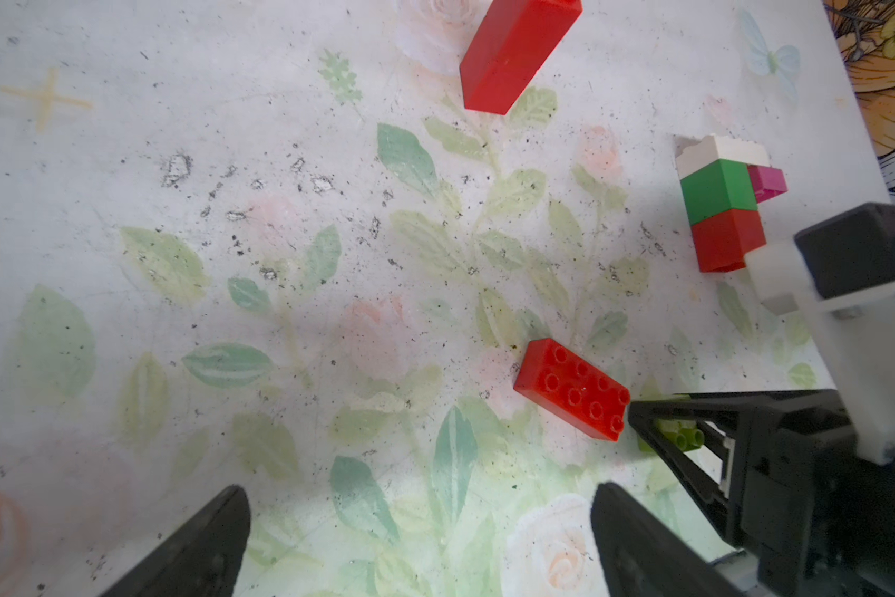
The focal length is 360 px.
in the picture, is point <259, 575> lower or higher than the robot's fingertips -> Point <259, 575> is lower in the picture.
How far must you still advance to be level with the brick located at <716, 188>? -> 224 mm along the approach axis.
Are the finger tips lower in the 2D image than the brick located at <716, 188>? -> Yes.
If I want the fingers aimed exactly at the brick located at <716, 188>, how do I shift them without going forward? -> The offset is 227 mm right and 40 mm up.
